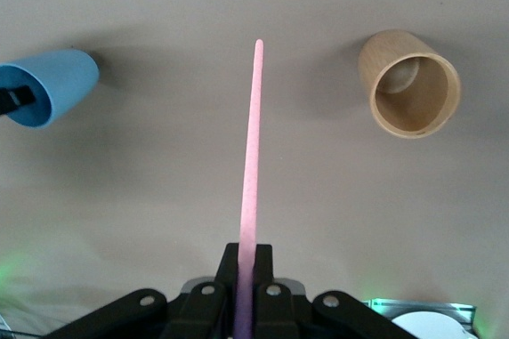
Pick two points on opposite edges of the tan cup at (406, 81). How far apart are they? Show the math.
Actual span ~ 8.0 cm
Opposite edges: (376, 120), (432, 49)
Span in pixels = sqrt((432 - 376)**2 + (120 - 49)**2) = 90 px
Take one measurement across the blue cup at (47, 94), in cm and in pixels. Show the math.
Actual span ~ 7.3 cm
Opposite edges: (38, 55), (54, 120)
Span in pixels = sqrt((54 - 38)**2 + (120 - 55)**2) = 67 px
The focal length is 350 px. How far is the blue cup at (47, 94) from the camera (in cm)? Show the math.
Depth = focal length * actual span / span in pixels = 350 * 7.3 / 67 = 38.1 cm
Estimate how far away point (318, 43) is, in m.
0.425
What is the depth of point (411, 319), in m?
0.594
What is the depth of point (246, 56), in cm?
44.4
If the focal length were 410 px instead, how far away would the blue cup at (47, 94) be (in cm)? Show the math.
Depth = focal length * actual span / span in pixels = 410 * 7.3 / 67 = 44.7 cm
